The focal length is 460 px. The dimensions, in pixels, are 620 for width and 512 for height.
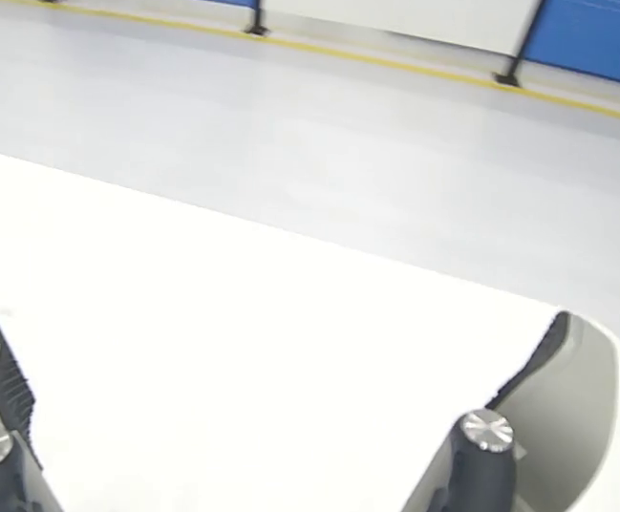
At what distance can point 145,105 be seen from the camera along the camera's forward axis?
1880 mm

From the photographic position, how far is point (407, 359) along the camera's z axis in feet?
1.14

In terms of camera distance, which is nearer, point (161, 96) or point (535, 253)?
point (535, 253)

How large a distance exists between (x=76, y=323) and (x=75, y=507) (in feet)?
0.45

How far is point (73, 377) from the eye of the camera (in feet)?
0.93

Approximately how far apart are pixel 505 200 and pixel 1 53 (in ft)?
7.72

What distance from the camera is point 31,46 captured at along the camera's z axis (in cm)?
220.2

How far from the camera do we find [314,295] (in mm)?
380

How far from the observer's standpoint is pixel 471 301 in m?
0.40

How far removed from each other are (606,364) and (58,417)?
0.29 m

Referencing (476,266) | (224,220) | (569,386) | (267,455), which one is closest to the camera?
(569,386)

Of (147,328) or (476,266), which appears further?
(476,266)

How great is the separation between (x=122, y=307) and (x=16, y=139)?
161.5cm

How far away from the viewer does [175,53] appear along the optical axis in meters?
2.31

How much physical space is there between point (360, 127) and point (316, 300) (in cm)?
171.0

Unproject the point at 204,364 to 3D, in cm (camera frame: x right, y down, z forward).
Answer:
(-7.6, 7.6, 31.1)

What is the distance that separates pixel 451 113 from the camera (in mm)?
2198

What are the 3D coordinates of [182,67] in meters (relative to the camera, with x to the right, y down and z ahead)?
(-0.626, -0.906, 2.203)

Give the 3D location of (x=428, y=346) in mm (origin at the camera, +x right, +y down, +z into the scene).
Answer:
(88, 70, 360)

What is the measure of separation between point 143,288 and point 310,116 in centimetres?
176.2

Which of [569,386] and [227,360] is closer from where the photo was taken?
[569,386]

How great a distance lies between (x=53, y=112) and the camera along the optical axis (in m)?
1.75

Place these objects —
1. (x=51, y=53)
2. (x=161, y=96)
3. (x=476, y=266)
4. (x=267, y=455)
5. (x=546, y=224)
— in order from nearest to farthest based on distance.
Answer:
(x=267, y=455) → (x=476, y=266) → (x=546, y=224) → (x=161, y=96) → (x=51, y=53)
